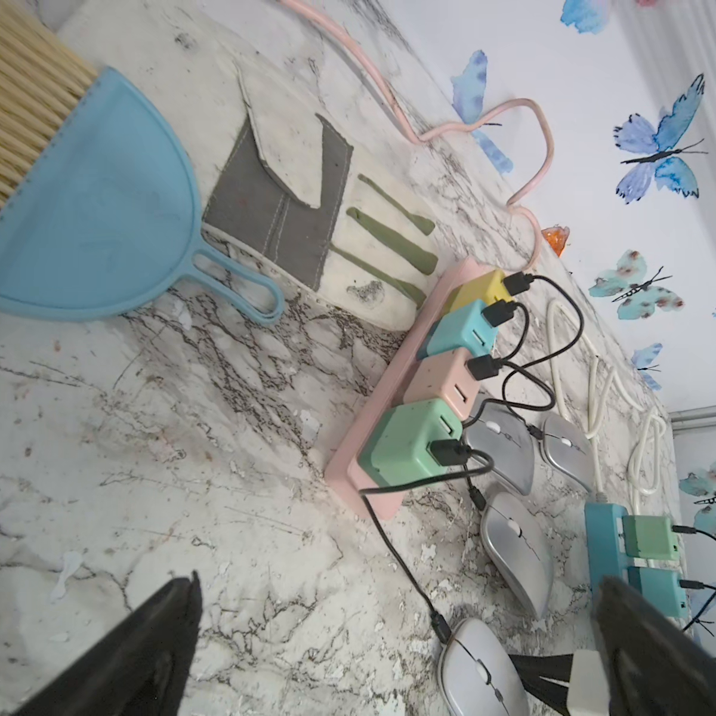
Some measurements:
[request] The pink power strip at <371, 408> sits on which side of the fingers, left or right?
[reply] left
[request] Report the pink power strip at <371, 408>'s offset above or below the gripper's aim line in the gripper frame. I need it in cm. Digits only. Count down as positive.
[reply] 5.1
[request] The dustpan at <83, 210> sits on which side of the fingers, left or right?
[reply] left
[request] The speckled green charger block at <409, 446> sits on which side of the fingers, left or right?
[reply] right
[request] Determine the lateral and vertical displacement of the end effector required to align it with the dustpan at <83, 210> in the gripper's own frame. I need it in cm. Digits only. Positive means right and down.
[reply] -13.3, -6.5
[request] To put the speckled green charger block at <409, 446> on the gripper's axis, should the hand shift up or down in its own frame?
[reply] down
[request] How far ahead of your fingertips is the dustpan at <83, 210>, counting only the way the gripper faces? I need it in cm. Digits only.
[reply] 12.2
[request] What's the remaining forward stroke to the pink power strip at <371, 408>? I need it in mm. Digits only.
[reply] 155
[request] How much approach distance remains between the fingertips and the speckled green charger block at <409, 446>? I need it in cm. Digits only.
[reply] 9.8
